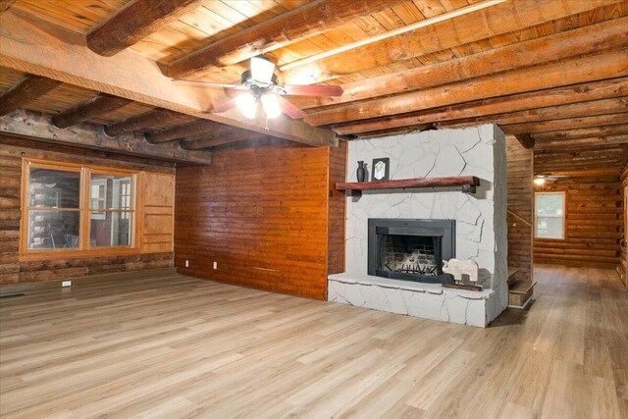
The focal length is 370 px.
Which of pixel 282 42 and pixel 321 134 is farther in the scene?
pixel 321 134

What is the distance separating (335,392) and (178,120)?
13.1ft

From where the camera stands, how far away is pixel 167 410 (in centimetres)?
240

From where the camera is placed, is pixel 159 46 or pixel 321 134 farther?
pixel 321 134

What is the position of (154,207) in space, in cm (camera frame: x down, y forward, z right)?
(-4, 785, -338)

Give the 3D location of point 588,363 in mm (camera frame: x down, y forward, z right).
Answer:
(1360, 3273, 2422)

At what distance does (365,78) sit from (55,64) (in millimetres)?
2553

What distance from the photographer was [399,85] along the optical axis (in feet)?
11.4

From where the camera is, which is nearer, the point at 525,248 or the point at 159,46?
the point at 159,46

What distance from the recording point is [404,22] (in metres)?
2.51

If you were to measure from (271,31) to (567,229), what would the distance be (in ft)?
37.0

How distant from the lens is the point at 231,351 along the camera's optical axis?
3471 mm

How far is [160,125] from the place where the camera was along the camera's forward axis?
5422 millimetres

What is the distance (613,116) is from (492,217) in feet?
6.55

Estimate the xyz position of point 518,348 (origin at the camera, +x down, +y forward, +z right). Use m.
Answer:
(1.37, 3.64, 2.01)

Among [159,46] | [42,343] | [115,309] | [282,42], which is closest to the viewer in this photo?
[282,42]

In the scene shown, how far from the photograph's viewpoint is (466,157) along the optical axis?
4938 millimetres

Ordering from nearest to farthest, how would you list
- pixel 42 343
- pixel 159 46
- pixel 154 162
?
pixel 159 46 → pixel 42 343 → pixel 154 162

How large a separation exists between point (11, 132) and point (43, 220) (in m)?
2.09

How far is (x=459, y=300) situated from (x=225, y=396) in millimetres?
3031

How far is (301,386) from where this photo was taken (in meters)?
2.79

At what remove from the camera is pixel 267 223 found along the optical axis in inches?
250

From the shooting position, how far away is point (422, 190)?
17.3ft
